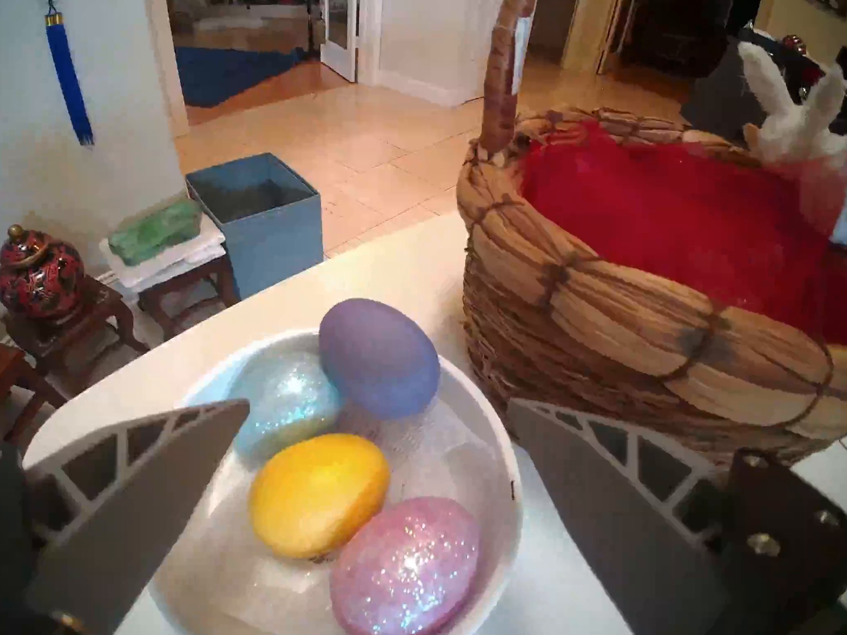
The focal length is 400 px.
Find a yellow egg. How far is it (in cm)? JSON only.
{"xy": [319, 494], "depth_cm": 13.3}
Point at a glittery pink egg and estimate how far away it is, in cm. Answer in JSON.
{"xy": [405, 570], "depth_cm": 11.6}
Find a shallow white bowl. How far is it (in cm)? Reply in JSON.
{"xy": [496, 463], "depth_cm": 14.8}
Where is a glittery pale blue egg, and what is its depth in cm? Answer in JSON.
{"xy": [285, 399], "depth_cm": 15.7}
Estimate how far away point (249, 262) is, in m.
1.209
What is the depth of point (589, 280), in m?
0.117
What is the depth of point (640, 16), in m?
3.933
